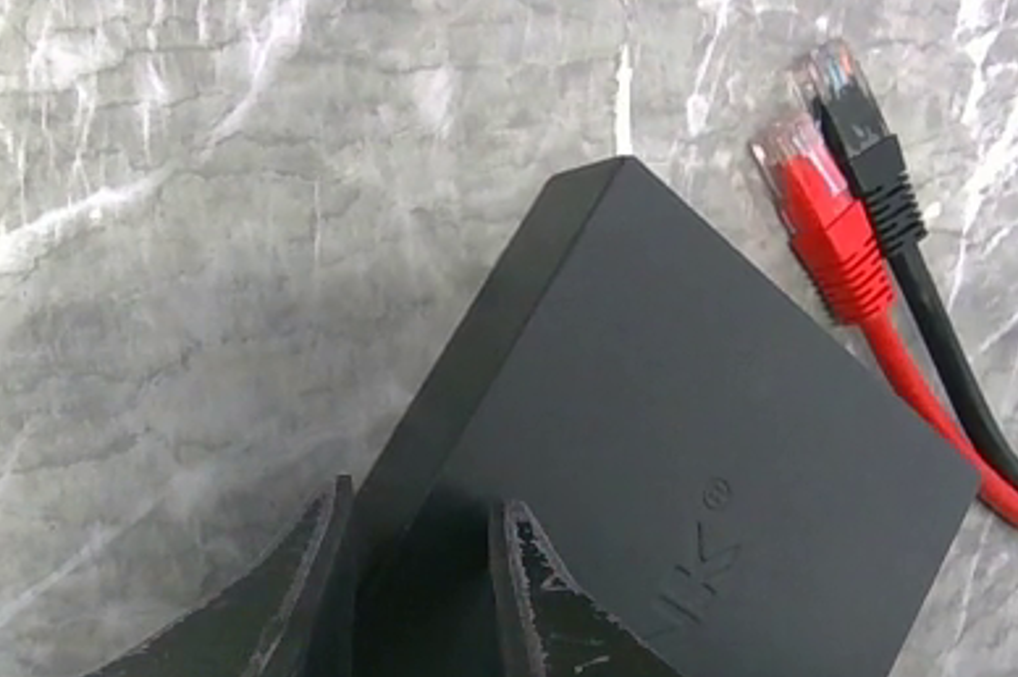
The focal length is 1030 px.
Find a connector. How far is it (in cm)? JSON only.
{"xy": [825, 219], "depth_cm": 19.6}
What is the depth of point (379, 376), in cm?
17.0
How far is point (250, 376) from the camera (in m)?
0.161
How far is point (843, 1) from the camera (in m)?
0.207
